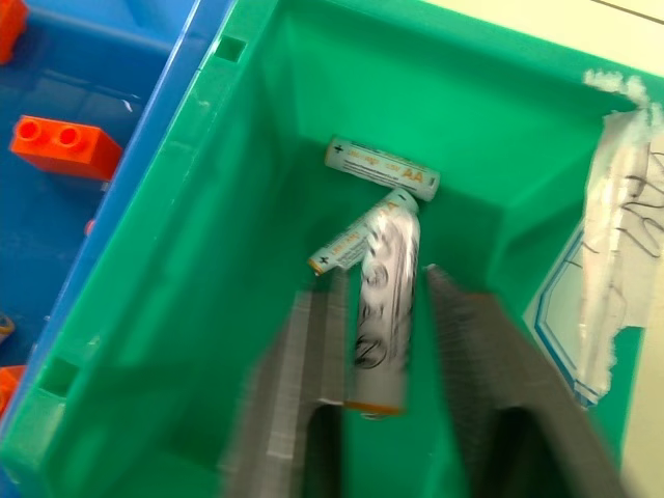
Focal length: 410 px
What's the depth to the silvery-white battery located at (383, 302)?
10.0 cm
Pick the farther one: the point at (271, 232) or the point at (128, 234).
the point at (271, 232)
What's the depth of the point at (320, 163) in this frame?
19.5 cm
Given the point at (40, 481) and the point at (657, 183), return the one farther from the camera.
the point at (657, 183)
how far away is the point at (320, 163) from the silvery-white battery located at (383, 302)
11.1 cm
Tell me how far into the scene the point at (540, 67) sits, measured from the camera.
10.7 cm
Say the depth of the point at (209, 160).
10.9 cm
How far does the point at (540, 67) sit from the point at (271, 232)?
12.0 cm
